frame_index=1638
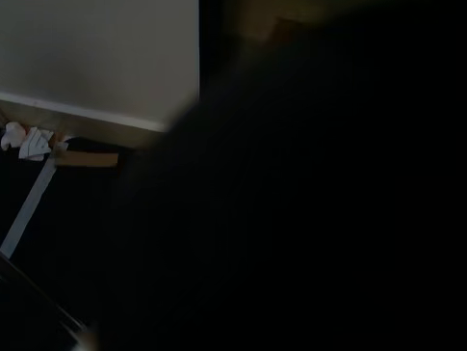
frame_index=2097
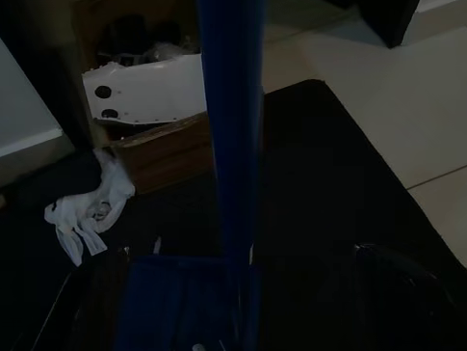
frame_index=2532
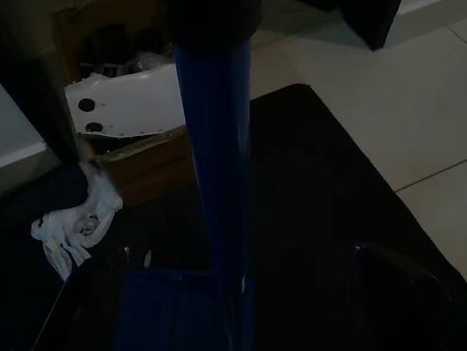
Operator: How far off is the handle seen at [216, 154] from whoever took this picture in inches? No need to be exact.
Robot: 4 inches from the camera.
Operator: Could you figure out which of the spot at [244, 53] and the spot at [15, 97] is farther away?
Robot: The spot at [15, 97] sits farther back.
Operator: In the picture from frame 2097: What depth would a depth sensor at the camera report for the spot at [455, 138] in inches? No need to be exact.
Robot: Roughly 33 inches from the viewpoint.
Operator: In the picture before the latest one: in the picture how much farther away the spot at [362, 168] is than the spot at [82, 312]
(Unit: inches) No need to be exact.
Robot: The gap is 27 inches.
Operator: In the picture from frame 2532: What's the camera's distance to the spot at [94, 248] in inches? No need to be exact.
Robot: Somewhere near 27 inches.
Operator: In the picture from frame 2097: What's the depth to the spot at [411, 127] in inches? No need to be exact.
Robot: The depth is 33 inches.
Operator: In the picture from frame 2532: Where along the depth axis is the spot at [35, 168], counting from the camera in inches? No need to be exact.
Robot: 29 inches.
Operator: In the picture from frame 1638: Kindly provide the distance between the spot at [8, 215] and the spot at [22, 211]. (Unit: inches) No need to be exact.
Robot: It comes to 1 inch.
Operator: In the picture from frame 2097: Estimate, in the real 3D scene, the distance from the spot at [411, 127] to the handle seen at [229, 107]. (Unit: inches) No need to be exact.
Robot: Roughly 32 inches.
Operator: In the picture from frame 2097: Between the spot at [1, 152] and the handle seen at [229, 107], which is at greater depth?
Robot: The farther one is the spot at [1, 152].
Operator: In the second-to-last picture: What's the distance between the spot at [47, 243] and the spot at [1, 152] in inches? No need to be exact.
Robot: Around 8 inches, point to point.
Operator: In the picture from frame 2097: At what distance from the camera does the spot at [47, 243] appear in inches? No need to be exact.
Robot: Around 28 inches.
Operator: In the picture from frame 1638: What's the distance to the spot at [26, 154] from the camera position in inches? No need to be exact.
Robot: Around 32 inches.
